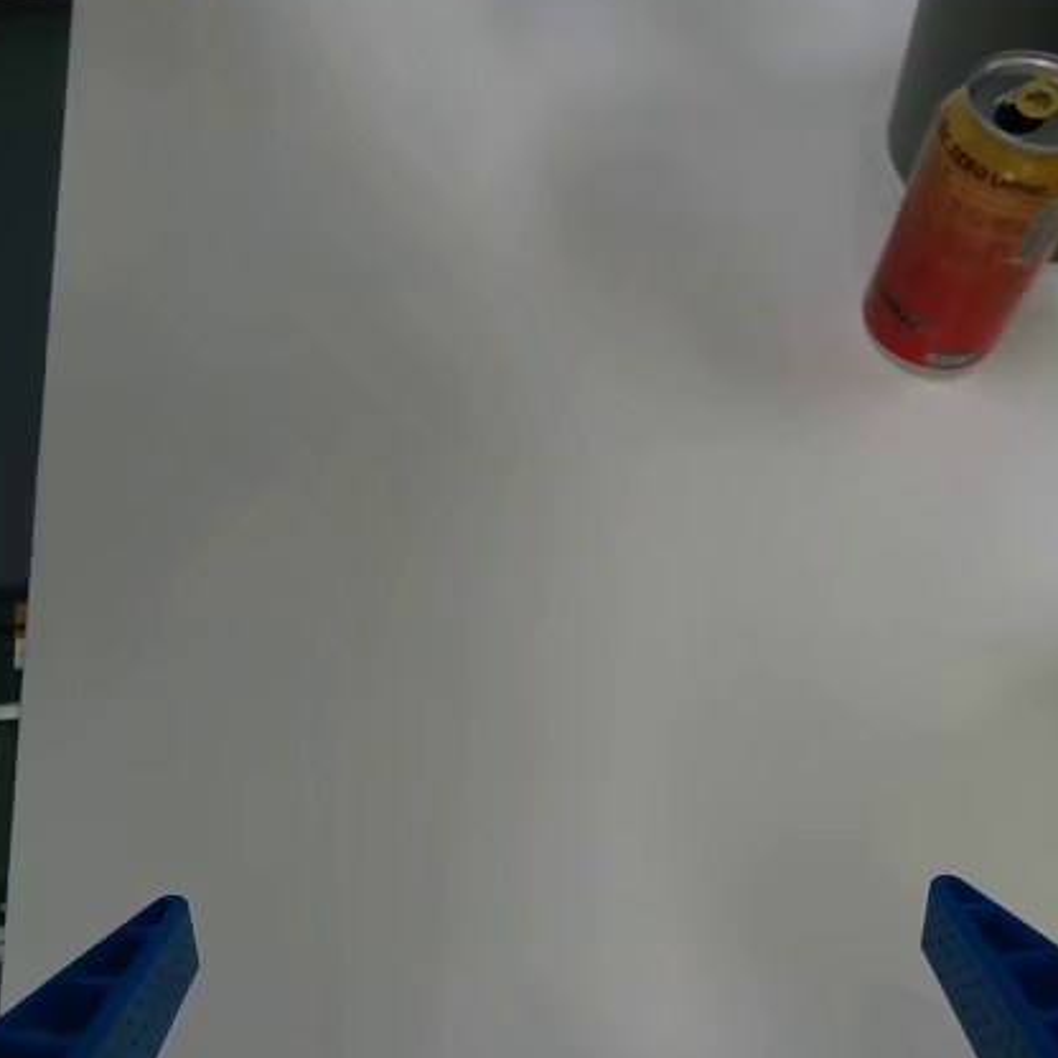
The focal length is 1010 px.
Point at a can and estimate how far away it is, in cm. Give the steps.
Location: (985, 214)
Opposite edges: (915, 168), (1051, 253)
Size in the image = √((1051 − 915)² + (253 − 168)²) = 160 px
Actual size ≈ 6.4 cm
Depth = focal length × actual size ÷ size in the image = 1010 × 6.4 ÷ 160 = 40.4 cm
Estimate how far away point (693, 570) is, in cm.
41.8
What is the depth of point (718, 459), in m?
0.443
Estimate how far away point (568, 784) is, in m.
0.377
